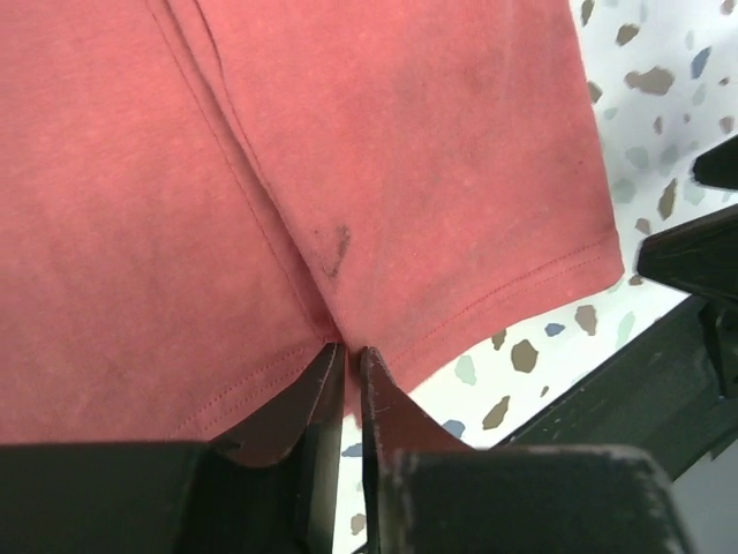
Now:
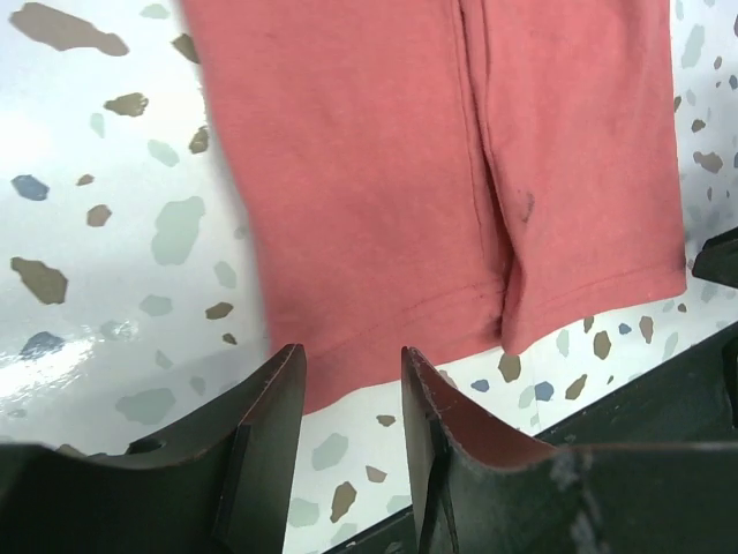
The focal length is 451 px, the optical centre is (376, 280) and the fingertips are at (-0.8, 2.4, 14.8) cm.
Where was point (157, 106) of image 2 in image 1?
out of view
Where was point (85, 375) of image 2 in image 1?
out of view
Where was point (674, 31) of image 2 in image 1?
out of view
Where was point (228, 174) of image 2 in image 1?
out of view
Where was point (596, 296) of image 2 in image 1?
[494, 311]
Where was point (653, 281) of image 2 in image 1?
[574, 272]
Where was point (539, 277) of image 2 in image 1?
[386, 328]
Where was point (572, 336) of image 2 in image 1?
[477, 359]
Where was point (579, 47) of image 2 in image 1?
out of view
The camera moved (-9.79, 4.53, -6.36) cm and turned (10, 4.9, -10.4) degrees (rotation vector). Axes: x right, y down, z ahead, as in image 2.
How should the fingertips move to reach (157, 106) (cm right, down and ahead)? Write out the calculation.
Match in image 1: out of view, so can't triangulate
Depth ≈ 15.7 cm
Right of the camera = (x − centre x) × depth / focal length = (157 − 376) × 15.7 / 451 = -7.6 cm
Down from the camera = (y − centre y) × depth / focal length = (106 − 280) × 15.7 / 451 = -6.1 cm
Offset = (right, down, depth) − fingertips = (-7.6, -6.1, 15.7) − (-0.8, 2.4, 14.8) = (-6.8, -8.5, 0.9) cm
Would closing now pinch that exact spot? no
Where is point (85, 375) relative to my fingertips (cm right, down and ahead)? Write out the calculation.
Match in image 1: out of view, so can't triangulate
Depth ≈ 16.1 cm
Right of the camera = (x − centre x) × depth / focal length = (85 − 376) × 16.1 / 451 = -10.4 cm
Down from the camera = (y − centre y) × depth / focal length = (375 − 280) × 16.1 / 451 = 3.4 cm
Offset = (right, down, depth) − fingertips = (-10.4, 3.4, 16.1) − (-0.8, 2.4, 14.8) = (-9.6, 1.0, 1.3) cm
Would closing now pinch that exact spot? no
